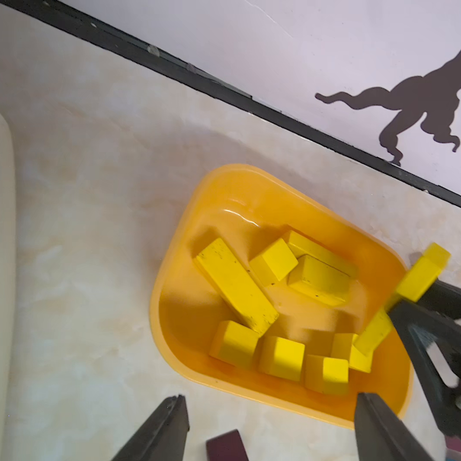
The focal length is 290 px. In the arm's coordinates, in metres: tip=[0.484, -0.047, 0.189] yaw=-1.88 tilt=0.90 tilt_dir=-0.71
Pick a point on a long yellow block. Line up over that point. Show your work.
Long yellow block: pixel (218, 262)
Where the gripper would land: (195, 386)
Gap right in the image ≈ 0.023 m
Gap up in the image ≈ 0.092 m
Image right, in the arm's axes = (cos(yaw), sin(yaw)) = (cos(-1.88), sin(-1.88)) = (-0.304, -0.953)
Image up, in the arm's axes = (-sin(yaw), cos(yaw)) = (0.953, -0.304)
Move = gap right × image right + gap up × image up = 0.023 × (-0.304, -0.953) + 0.092 × (0.953, -0.304) = (0.081, -0.050) m
Goal = tip + move = (0.484, -0.047) + (0.081, -0.050) = (0.565, -0.097) m
Distance to move = √(0.081² + (-0.050)²) = 0.095 m
Lined up before moving (within 0.02 m)? 0.095 ≥ 0.02, so no
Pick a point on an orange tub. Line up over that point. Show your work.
Orange tub: pixel (244, 208)
Where the gripper would land: (195, 386)
Gap right in the image ≈ 0.047 m
Gap up in the image ≈ 0.148 m
Image right, in the arm's axes = (cos(yaw), sin(yaw)) = (cos(-1.88), sin(-1.88)) = (-0.304, -0.953)
Image up, in the arm's axes = (-sin(yaw), cos(yaw)) = (0.953, -0.304)
Move = gap right × image right + gap up × image up = 0.047 × (-0.304, -0.953) + 0.148 × (0.953, -0.304) = (0.127, -0.090) m
Goal = tip + move = (0.484, -0.047) + (0.127, -0.090) = (0.611, -0.137) m
Distance to move = √(0.127² + (-0.090)²) = 0.156 m
Lined up before moving (within 0.02 m)? 0.156 ≥ 0.02, so no
